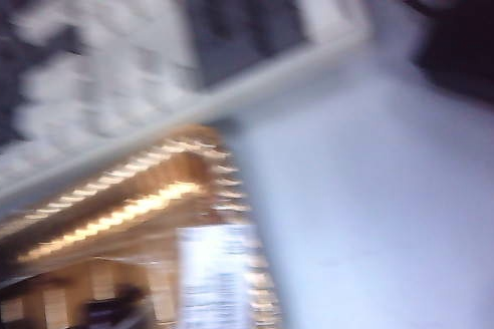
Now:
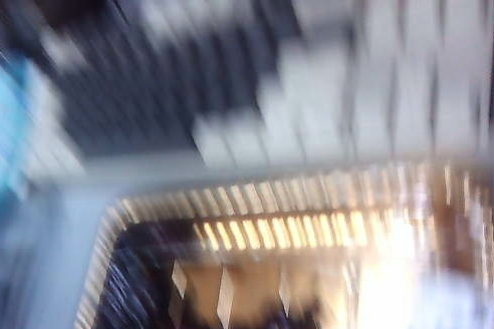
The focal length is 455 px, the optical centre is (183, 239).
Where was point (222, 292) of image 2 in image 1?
[48, 312]
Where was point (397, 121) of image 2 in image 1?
[133, 115]
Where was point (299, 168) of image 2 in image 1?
[75, 178]
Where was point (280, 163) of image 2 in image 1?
[59, 179]
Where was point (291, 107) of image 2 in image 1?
[50, 127]
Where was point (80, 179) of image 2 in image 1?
out of view
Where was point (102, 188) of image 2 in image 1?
out of view
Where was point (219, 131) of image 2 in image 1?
out of view
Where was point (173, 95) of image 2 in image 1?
out of view
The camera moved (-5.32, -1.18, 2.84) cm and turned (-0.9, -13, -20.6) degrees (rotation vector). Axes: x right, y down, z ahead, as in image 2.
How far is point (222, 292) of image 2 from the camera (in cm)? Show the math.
Match in image 1: (48, 312)
Lens distortion: small
Corrected for the turn = (48, 312) rotated by (0.9, 13, 20.6) degrees = (138, 270)
Disparity in x = 138 - 222 = -84 px
Pixels from centre = 138 - 183 = -45 px
Depth = (focal length × move right - pixels from centre × move ahead) / disparity = (455 × (-5.32) - (-45) × 2.84) / (-84) = (-2420.6 - (-127.8)) / (-84) = -2292.8 / (-84) = 27.3 cm
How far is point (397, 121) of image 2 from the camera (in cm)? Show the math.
Match in image 1: (133, 115)
Lens distortion: small
Corrected for the turn = (133, 115) rotated by (0.9, 13, 20.6) degrees = (284, 115)
Disparity in x = 284 - 397 = -113 px
Pixels from centre = 284 - 183 = 101 px
Depth = (focal length × move right - pixels from centre × move ahead) / disparity = (455 × (-5.32) - 101 × 2.84) / (-113) = (-2420.6 - 286.84) / (-113) = -2707.44 / (-113) = 24.0 cm
